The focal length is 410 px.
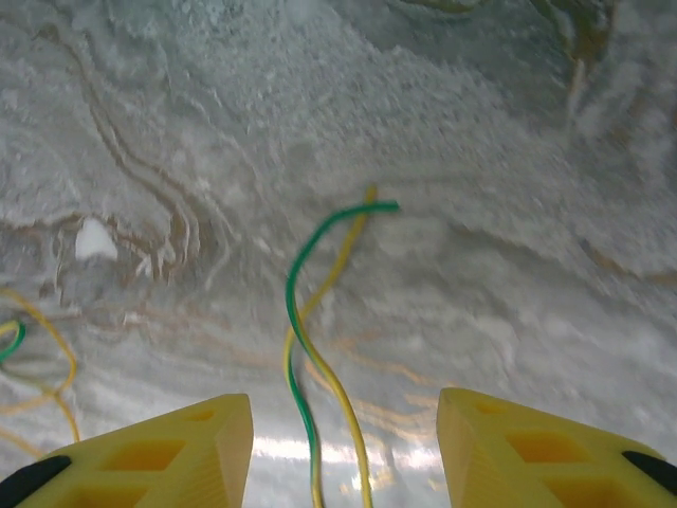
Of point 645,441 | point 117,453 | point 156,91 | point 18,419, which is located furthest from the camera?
point 18,419

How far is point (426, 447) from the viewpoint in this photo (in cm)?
14.8

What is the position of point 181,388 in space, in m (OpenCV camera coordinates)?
(-0.065, 0.055, 0.169)

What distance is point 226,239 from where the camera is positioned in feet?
0.528

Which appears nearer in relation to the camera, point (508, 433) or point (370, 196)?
point (508, 433)

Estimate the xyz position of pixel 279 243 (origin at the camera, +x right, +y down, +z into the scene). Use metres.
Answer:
(-0.023, -0.004, 0.156)

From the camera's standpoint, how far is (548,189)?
134 mm

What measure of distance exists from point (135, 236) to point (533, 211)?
15.3 centimetres

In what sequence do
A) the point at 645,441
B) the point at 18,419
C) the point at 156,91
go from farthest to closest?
1. the point at 18,419
2. the point at 156,91
3. the point at 645,441

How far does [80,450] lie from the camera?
6.7 centimetres

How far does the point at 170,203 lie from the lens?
0.166 m

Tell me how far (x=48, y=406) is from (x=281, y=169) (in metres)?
0.153

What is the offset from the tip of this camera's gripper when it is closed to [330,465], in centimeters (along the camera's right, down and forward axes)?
(-0.5, 4.5, 6.3)

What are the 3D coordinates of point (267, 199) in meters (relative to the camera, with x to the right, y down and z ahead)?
(-0.028, -0.021, 0.156)

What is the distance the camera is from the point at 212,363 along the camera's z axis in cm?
16.5

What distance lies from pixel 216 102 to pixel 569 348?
6.09 inches

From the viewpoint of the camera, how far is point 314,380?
6.14 inches

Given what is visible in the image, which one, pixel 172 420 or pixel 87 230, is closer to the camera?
pixel 172 420

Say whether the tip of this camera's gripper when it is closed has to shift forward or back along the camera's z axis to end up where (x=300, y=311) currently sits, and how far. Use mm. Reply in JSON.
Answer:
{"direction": "forward", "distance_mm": 62}

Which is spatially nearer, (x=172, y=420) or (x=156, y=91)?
(x=172, y=420)

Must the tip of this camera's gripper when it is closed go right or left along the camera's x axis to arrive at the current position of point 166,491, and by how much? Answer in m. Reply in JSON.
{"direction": "left", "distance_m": 0.025}

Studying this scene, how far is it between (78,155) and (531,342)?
193 mm

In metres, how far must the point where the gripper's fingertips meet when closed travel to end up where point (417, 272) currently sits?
0.065

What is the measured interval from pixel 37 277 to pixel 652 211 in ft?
0.790

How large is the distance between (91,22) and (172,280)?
11.3 centimetres

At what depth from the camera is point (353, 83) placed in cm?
14.6

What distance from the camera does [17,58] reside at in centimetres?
17.9
